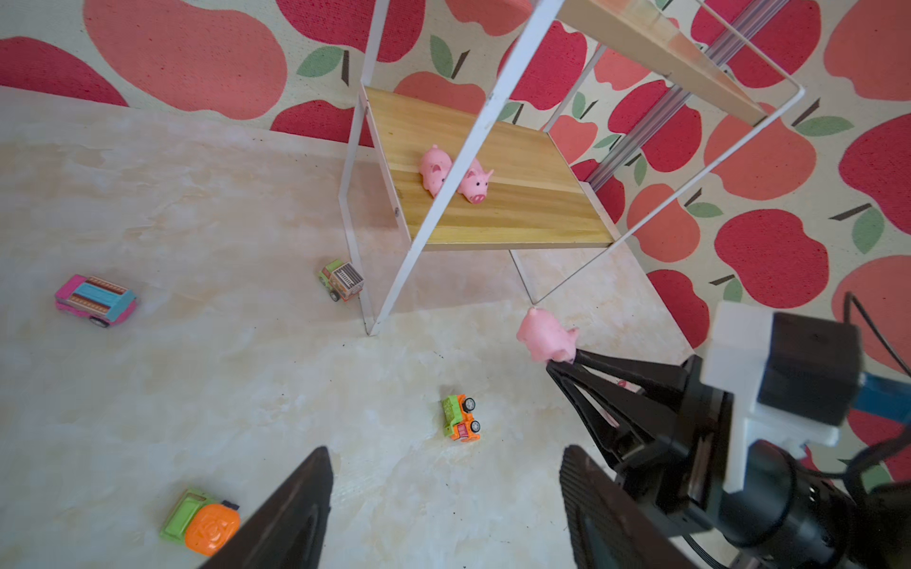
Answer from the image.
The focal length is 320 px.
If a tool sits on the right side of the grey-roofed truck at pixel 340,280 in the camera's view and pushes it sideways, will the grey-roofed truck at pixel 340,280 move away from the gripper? yes
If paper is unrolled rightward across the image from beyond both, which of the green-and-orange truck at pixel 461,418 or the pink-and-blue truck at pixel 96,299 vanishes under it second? the green-and-orange truck
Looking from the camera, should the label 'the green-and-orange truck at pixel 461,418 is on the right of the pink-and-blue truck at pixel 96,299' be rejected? no
